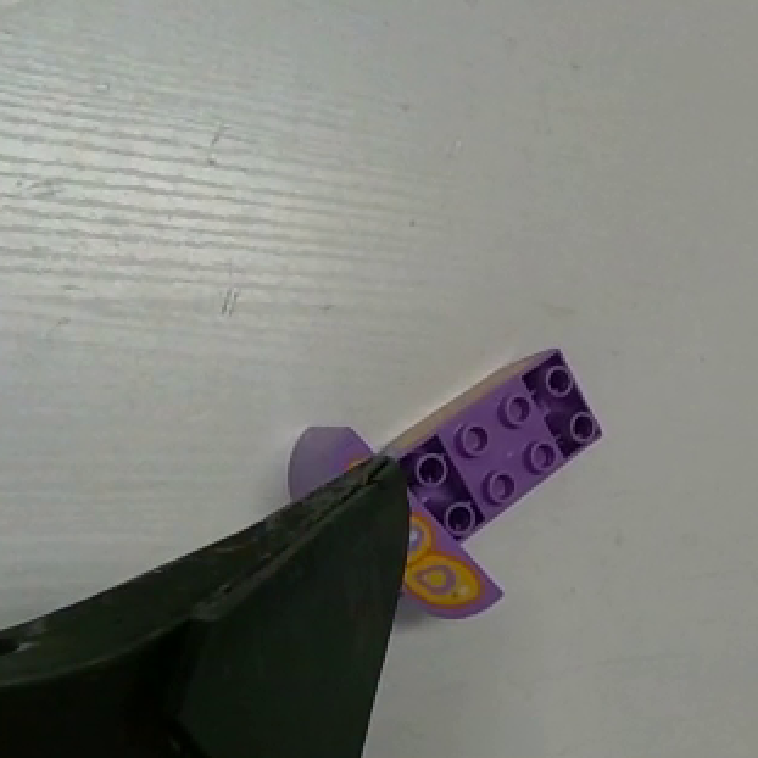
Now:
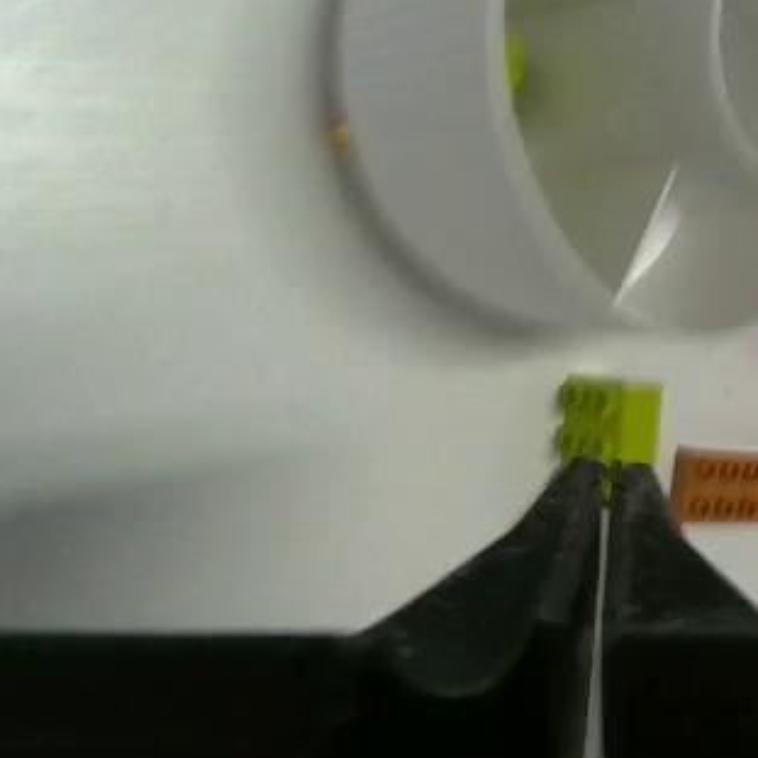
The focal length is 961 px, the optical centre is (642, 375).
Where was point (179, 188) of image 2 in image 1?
out of view
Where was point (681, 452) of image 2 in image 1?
out of view
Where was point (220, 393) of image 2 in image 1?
out of view
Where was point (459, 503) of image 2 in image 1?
[747, 102]
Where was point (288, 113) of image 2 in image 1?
out of view
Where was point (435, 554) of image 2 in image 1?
[725, 135]
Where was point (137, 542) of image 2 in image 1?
out of view
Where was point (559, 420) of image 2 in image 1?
out of view
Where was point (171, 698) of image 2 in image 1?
on the gripper
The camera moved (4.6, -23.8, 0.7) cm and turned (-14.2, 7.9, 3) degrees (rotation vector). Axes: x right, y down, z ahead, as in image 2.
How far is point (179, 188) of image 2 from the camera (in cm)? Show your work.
In image 1: out of view, so can't triangulate
Estimated depth ≈ 25.1 cm
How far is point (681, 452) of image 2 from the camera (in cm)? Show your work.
In image 1: out of view, so can't triangulate
Estimated depth ≈ 40.0 cm
